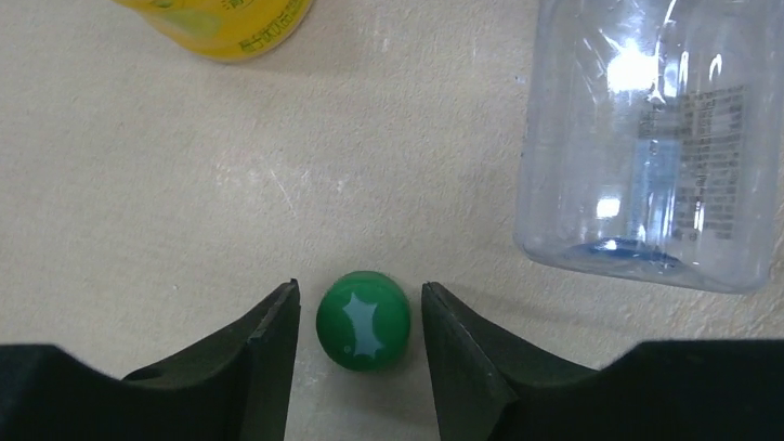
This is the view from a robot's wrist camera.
* **the dark green cap located at x=364, y=308 fingertip range:** 5 mm
